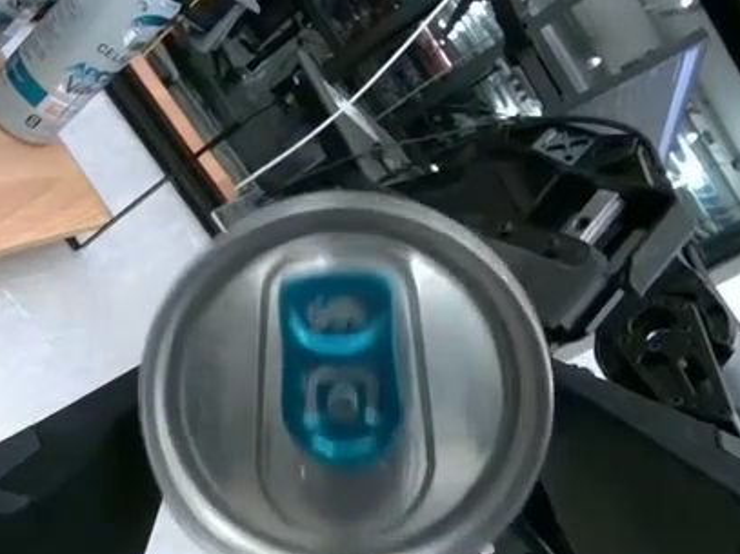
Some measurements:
Does the blue-and-silver canned beverage at (117, 6) lie left or right of the jaws? -> left
How big is the sideways gap from the hand to the can at (348, 369), and which way? I need it in m. -> Approximately 0.003 meters left.
